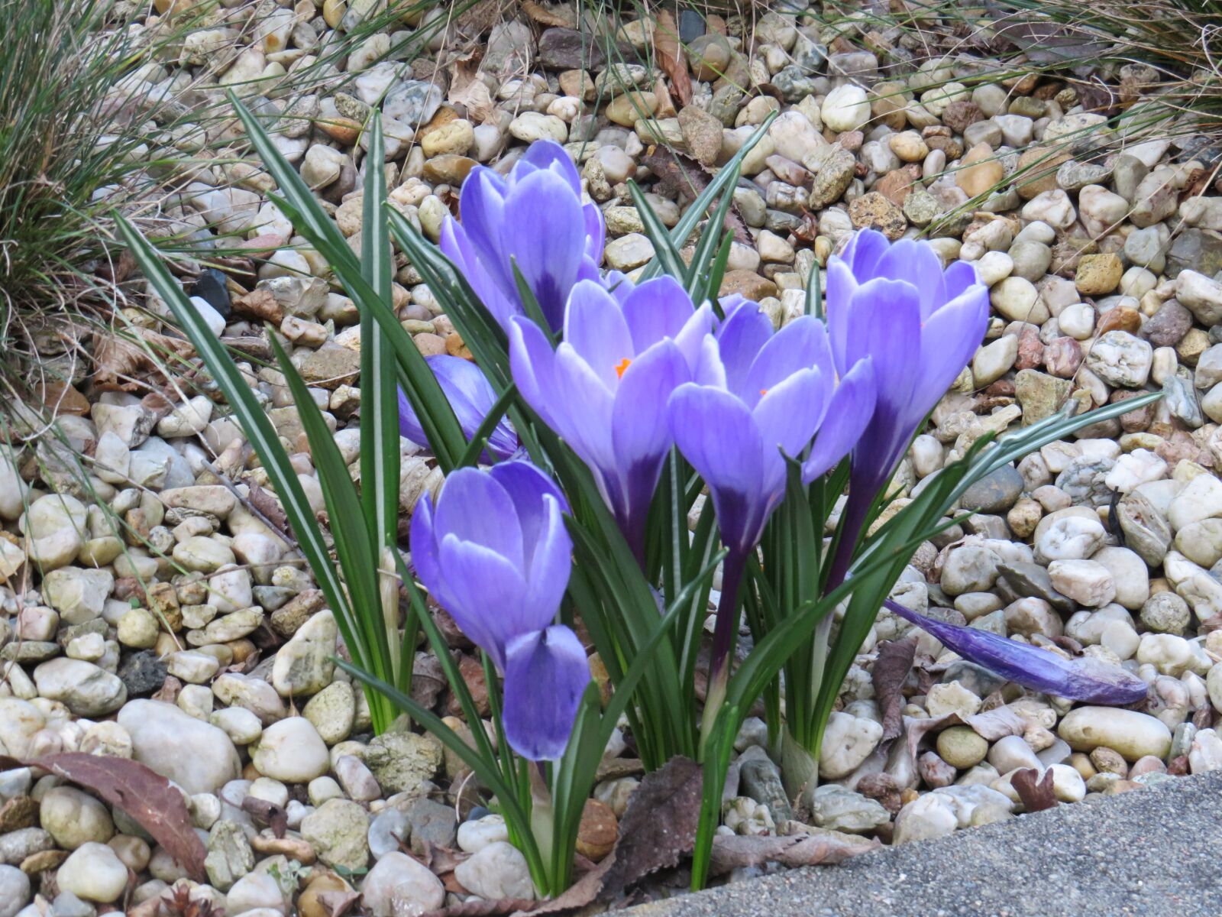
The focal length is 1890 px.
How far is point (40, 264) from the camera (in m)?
0.547
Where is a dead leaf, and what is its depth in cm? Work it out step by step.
Position in the image: (781, 851)
Edge pixels: (712, 853), (880, 845)
Size in pixels = √((880 − 712)² + (853 − 845)²) = 168 px
Actual size ≈ 3.5 cm
Depth = focal length × actual size ÷ size in pixels = 1890 × 3.5 ÷ 168 = 39.4 cm
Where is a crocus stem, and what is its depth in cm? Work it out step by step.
Position in the image: (722, 639)
Edge pixels: (703, 745), (737, 552)
Size in pixels = √((737 − 703)² + (745 − 552)²) = 196 px
Actual size ≈ 4.1 cm
Depth = focal length × actual size ÷ size in pixels = 1890 × 4.1 ÷ 196 = 39.5 cm
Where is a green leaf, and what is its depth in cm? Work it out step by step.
Position in the image: (260, 440)
Edge pixels: (120, 217), (373, 708)
Size in pixels = √((373 − 120)² + (708 − 217)²) = 552 px
Actual size ≈ 12.4 cm
Depth = focal length × actual size ÷ size in pixels = 1890 × 12.4 ÷ 552 = 42.5 cm
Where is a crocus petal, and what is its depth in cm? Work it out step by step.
Position in the image: (1032, 664)
Edge pixels: (884, 603), (1142, 698)
Size in pixels = √((1142 − 884)² + (698 − 603)²) = 275 px
Actual size ≈ 6.8 cm
Depth = focal length × actual size ÷ size in pixels = 1890 × 6.8 ÷ 275 = 46.7 cm
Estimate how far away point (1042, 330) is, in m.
0.618
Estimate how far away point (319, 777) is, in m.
0.440
